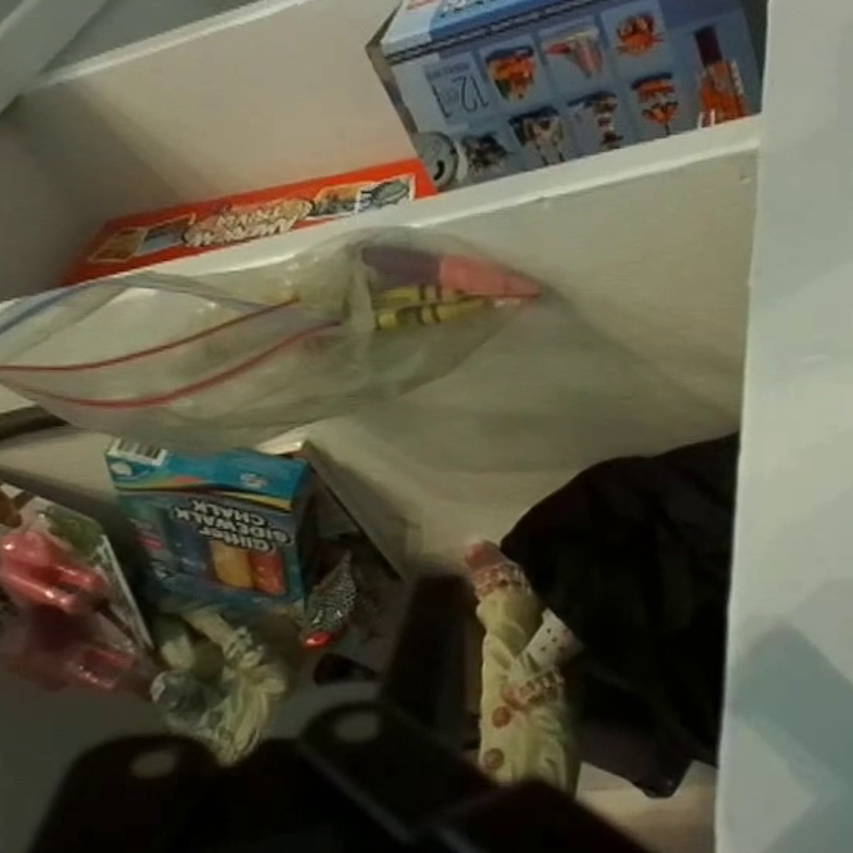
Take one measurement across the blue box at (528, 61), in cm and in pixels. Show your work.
Physical size ≈ 19.4 cm
Edge pixels: (392, 94), (744, 9)
Size in pixels = √((744 − 392)² + (94 − 9)²) = 362 px
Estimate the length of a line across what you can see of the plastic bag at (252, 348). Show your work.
Physical size ≈ 18.3 cm
Edge pixels: (13, 389), (536, 301)
Size in pixels = √((536 − 13)² + (389 − 301)²) = 530 px
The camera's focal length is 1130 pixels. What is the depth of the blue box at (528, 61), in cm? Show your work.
Distance from the camera = focal length × physical size / size in pixels = 1130 × 19.4 / 362 = 60.6 cm
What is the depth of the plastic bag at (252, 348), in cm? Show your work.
Distance from the camera = focal length × physical size / size in pixels = 1130 × 18.3 / 530 = 39.0 cm
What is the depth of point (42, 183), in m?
0.76
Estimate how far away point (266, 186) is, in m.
0.76
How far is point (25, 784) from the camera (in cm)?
68.0
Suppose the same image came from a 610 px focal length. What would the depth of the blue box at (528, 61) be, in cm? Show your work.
Distance from the camera = focal length × physical size / size in pixels = 610 × 19.4 / 362 = 32.7 cm
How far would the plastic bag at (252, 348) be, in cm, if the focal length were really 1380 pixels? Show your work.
Distance from the camera = focal length × physical size / size in pixels = 1380 × 18.3 / 530 = 47.6 cm
